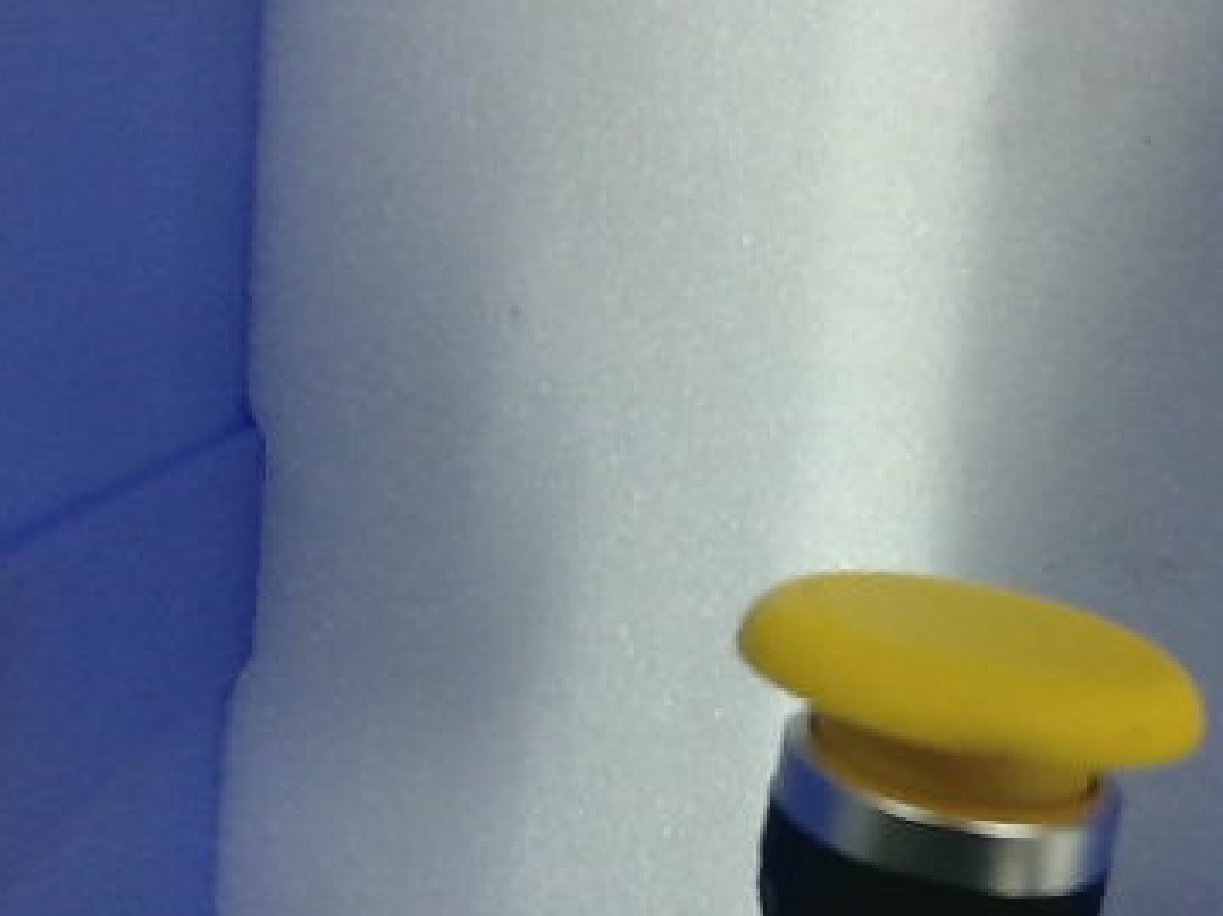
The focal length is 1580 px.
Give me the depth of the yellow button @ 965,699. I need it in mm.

135 mm

